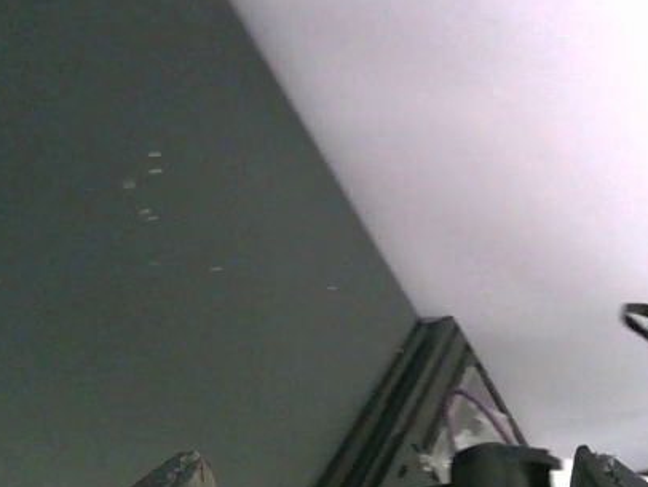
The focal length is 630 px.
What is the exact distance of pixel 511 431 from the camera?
75.5 centimetres

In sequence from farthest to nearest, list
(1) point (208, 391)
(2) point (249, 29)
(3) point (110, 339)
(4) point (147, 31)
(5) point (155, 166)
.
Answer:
(2) point (249, 29) → (4) point (147, 31) → (5) point (155, 166) → (1) point (208, 391) → (3) point (110, 339)

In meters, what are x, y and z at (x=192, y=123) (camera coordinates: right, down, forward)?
(-0.106, -0.098, 0.531)

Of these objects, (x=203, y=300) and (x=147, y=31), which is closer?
(x=203, y=300)

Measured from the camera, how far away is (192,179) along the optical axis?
1.653ft

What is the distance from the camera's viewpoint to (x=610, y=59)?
22.64 inches

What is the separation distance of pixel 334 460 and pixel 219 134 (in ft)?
0.950

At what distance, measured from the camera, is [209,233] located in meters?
0.495

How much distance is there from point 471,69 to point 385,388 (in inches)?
13.12

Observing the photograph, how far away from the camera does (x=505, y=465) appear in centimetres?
42.3

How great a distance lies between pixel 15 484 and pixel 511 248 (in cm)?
53.1

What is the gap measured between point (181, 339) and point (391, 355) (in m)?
0.259

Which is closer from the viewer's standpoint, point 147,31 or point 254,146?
point 147,31

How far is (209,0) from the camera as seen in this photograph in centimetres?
62.4

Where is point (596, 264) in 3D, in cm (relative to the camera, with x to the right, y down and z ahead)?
(29.5, 2.2, 65.3)

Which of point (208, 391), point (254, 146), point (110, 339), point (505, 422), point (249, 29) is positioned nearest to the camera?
point (110, 339)

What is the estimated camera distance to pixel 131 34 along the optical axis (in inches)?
20.43

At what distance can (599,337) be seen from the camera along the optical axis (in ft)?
2.241

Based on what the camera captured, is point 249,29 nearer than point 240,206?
No

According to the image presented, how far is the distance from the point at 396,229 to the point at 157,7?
1.124ft

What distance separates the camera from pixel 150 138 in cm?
48.7

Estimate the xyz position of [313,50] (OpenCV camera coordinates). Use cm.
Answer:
(-1.0, -21.0, 69.8)

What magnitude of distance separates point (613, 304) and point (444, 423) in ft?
0.755
